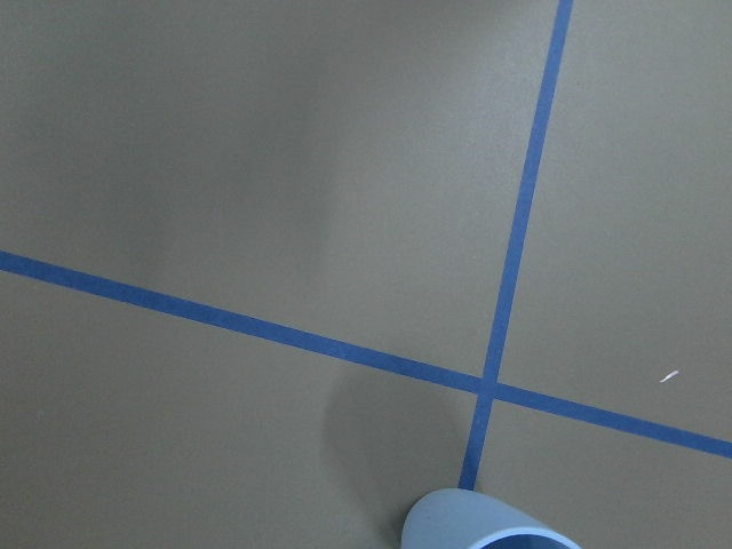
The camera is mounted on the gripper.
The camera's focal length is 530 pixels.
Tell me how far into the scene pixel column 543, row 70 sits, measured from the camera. Roughly 35.5 cm.
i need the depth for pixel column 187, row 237 30.7 cm, roughly.
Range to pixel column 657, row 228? I'd estimate 35.7 cm.
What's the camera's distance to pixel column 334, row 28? Its depth is about 33.4 cm.
